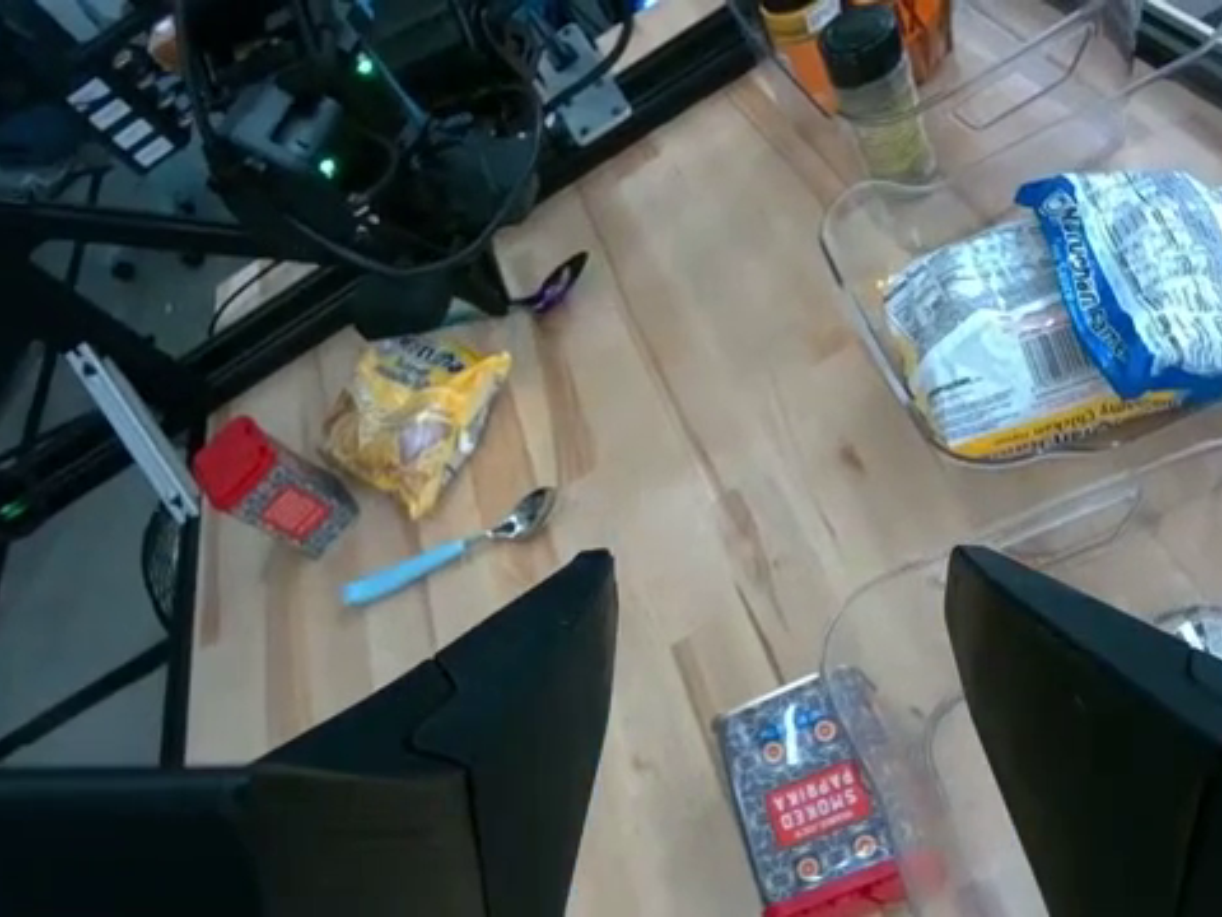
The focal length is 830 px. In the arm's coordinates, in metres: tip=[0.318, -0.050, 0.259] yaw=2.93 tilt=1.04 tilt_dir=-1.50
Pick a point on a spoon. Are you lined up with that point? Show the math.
Spoon: pixel (530, 513)
Spot straight below the gripper: (1052, 877)
Offset right in the image ≈ -0.247 m
Offset up in the image ≈ 0.205 m
Image right, in the arm's axes = (cos(yaw), sin(yaw)) = (cos(2.93), sin(2.93)) = (-0.978, 0.210)
Image up, in the arm's axes = (-sin(yaw), cos(yaw)) = (-0.210, -0.978)
Move = offset right * image right + offset up * image up = -0.247 * (-0.978, 0.210) + 0.205 * (-0.210, -0.978) = (0.199, -0.252) m
Goal = tip + move = (0.318, -0.050) + (0.199, -0.252) = (0.517, -0.302) m
Distance to move = sqrt(0.199^2 + (-0.252)^2) = 0.321 m
Lined up (within 0.02 m)? 0.321 >= 0.02, so no
